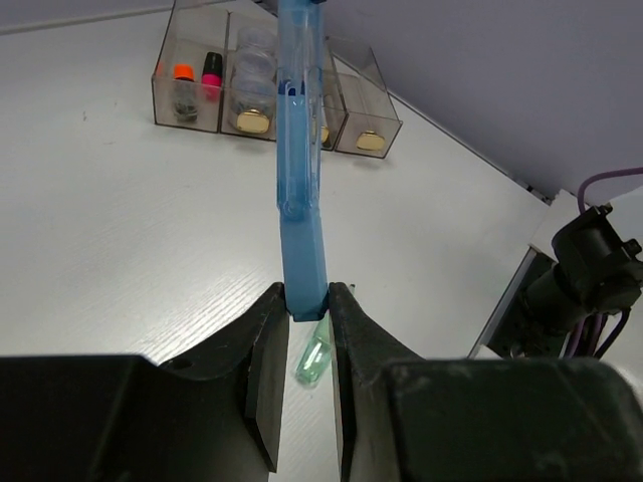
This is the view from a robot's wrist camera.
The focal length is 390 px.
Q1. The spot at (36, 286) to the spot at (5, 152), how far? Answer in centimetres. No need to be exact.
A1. I get 17 centimetres.

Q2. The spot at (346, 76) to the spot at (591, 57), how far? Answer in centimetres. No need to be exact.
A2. I get 37 centimetres.

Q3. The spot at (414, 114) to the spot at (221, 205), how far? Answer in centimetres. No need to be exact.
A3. I get 41 centimetres.

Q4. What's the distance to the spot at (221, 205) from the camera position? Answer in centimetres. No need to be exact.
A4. I'd say 44 centimetres.

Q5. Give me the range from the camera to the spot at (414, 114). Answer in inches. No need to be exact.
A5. Its depth is about 27 inches.

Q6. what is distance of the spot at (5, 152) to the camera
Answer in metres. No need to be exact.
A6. 0.40 metres from the camera.

